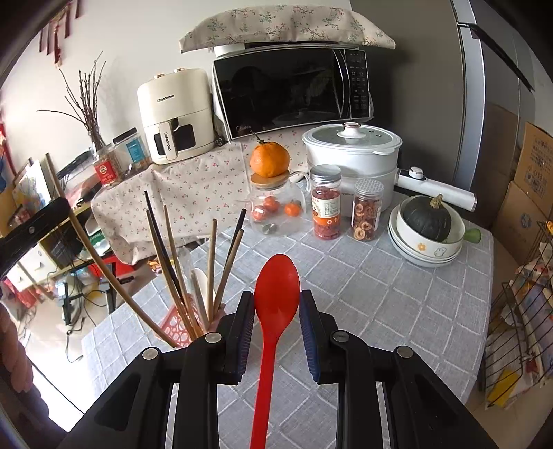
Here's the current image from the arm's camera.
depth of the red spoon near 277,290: 11.7 centimetres
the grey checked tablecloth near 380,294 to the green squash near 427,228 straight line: 14.1 centimetres
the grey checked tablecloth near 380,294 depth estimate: 32.7 centimetres
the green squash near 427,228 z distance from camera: 30.1 centimetres
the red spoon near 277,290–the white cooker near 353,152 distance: 34.2 centimetres
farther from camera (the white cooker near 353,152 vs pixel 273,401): the white cooker near 353,152
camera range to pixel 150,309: 36.9 centimetres
